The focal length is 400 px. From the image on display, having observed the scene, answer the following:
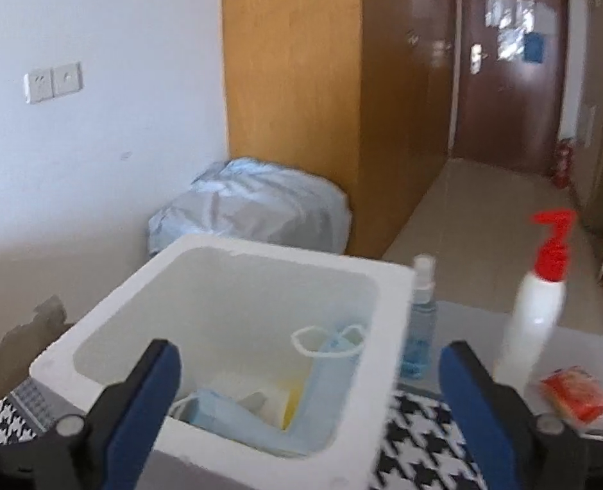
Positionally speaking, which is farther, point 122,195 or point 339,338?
point 122,195

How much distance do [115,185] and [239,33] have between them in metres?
0.750

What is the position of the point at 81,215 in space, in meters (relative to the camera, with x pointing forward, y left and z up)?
(1.078, 0.681, 0.090)

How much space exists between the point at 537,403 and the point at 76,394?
0.387 meters

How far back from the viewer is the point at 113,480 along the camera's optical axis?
0.061 metres

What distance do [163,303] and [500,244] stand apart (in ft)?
7.337

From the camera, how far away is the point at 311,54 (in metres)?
1.274

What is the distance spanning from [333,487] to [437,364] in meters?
0.294

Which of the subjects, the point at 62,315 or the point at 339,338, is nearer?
the point at 339,338

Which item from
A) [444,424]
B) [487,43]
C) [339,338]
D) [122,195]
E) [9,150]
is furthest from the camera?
[487,43]

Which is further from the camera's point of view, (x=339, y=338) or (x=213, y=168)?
(x=213, y=168)

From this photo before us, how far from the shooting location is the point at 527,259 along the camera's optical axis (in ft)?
6.349

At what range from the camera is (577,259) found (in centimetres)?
189.0

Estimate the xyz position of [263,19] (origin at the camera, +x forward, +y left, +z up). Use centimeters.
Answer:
(128.7, 14.5, 83.7)

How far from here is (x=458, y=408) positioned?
0.091 meters

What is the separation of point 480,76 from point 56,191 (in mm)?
3435

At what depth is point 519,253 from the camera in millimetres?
1993

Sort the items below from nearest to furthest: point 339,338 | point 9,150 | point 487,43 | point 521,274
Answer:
1. point 339,338
2. point 9,150
3. point 521,274
4. point 487,43

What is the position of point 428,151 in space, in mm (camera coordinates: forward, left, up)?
(2587, -885, 649)

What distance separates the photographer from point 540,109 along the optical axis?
2.925 metres

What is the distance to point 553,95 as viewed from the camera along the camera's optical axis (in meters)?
2.812

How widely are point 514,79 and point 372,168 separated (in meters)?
2.441

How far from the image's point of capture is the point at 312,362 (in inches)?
11.53
